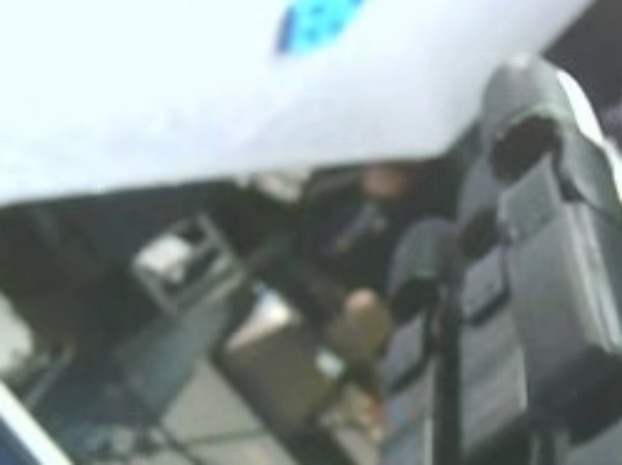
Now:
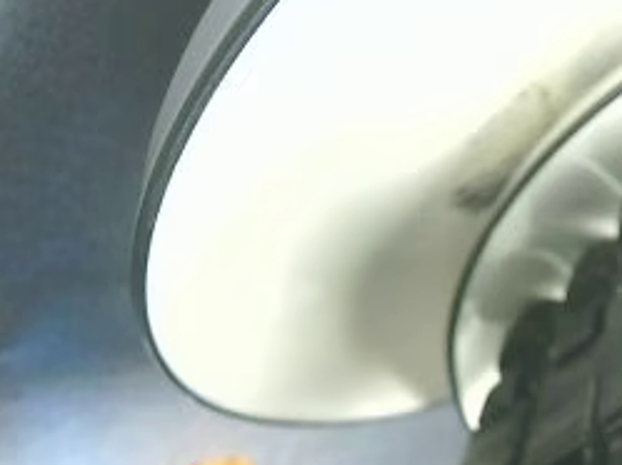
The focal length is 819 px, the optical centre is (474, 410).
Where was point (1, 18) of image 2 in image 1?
out of view
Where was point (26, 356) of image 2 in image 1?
out of view
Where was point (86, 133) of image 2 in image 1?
out of view
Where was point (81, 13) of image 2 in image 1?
out of view
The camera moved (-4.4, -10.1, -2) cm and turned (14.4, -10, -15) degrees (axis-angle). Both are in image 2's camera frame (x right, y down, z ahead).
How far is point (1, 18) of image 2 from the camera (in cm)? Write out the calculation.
Same point in image 1: out of view, so can't triangulate
Depth by eye: about 10.3 cm
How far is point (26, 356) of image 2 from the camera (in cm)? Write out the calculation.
Same point in image 1: out of view, so can't triangulate
Depth by eye: about 16.8 cm
